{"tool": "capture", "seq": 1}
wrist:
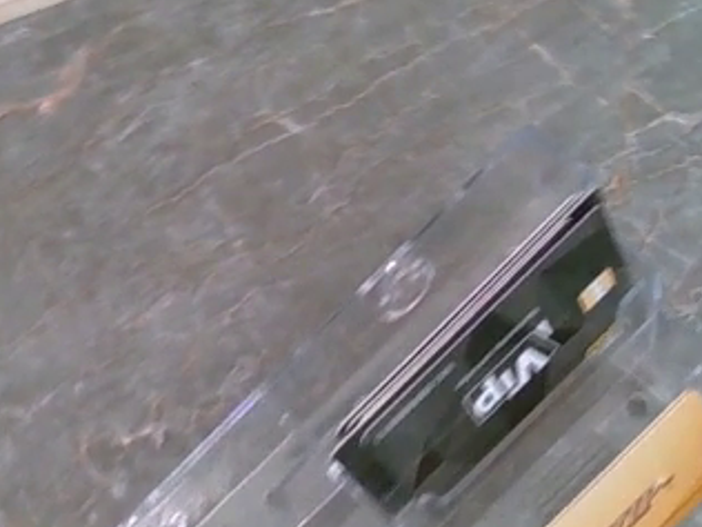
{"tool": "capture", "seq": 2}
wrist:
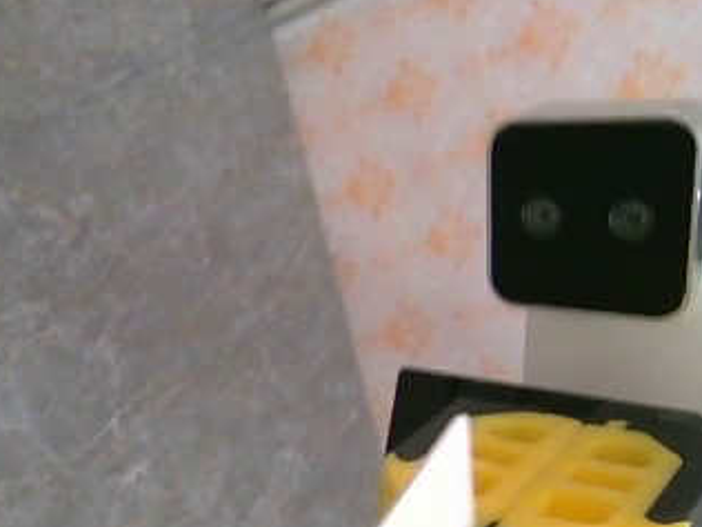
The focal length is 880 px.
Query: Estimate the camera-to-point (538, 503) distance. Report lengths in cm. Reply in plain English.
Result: I'd estimate 14 cm.
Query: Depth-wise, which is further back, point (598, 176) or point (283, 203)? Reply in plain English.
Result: point (283, 203)
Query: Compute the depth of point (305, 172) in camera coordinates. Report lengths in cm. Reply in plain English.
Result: 81 cm from the camera.
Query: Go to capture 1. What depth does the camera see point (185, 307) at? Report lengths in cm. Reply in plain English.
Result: 35 cm.
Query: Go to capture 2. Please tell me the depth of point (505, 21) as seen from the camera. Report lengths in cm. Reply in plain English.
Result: About 81 cm.
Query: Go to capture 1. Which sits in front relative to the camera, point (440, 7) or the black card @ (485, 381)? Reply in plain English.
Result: the black card @ (485, 381)
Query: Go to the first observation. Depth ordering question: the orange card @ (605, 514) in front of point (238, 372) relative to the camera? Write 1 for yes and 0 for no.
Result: 1
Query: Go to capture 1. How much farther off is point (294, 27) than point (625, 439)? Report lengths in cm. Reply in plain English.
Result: Point (294, 27) is 12 cm farther back.
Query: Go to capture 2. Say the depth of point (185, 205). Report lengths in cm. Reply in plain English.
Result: About 60 cm.
